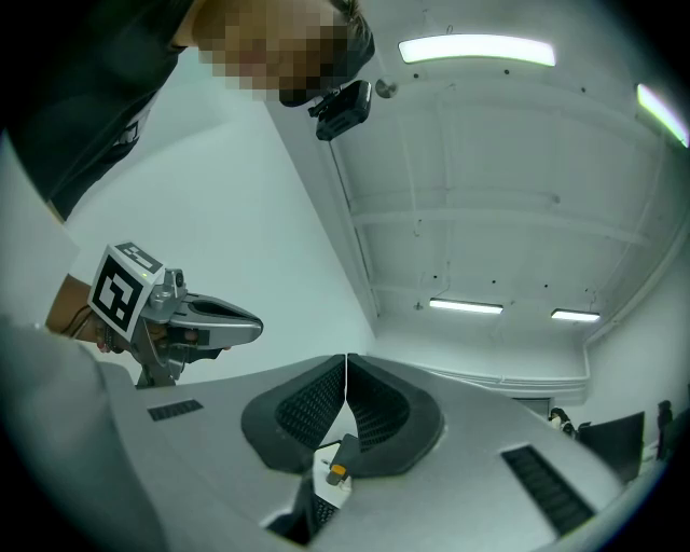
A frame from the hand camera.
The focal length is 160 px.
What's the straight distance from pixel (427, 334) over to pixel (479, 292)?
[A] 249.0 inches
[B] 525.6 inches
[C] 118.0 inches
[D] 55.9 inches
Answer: [D]
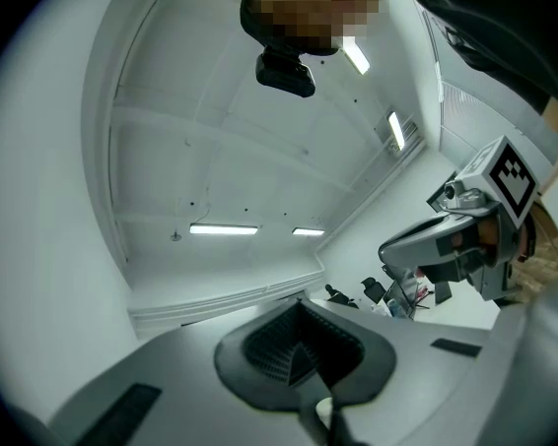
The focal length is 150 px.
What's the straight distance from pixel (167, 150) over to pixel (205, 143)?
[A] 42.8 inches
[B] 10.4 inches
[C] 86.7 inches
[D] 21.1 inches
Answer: [D]
